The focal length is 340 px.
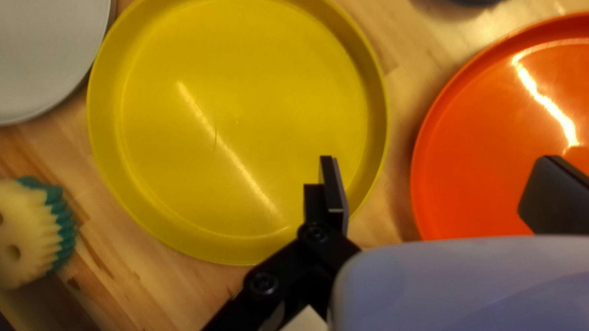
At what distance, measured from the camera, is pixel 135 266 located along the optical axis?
12.83 inches

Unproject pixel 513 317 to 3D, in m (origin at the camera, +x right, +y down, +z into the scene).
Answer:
(0.040, 0.028, 0.062)

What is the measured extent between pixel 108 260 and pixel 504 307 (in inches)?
13.82

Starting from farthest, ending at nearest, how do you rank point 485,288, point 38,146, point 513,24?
point 38,146
point 513,24
point 485,288

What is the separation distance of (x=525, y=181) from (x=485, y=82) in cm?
8.7

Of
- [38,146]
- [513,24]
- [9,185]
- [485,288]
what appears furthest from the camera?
[38,146]

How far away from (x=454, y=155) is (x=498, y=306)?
23.5 cm

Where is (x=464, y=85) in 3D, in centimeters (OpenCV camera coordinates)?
(13.3, -6.2, 26.7)

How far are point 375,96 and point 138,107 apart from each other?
206 millimetres

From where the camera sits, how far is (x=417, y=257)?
7.5cm

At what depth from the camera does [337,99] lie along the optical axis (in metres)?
0.282

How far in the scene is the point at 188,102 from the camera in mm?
298

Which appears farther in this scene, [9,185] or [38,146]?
[38,146]

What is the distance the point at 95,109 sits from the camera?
290 mm

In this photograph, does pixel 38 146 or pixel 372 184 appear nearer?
pixel 372 184

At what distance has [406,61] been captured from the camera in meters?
0.275

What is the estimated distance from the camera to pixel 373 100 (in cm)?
27.4

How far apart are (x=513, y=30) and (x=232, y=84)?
0.742 feet

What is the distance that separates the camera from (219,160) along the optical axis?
30.0cm

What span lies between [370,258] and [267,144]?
225 mm

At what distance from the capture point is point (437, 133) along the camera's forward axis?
10.83 inches

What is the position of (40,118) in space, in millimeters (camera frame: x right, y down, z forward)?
(-239, -44, 319)
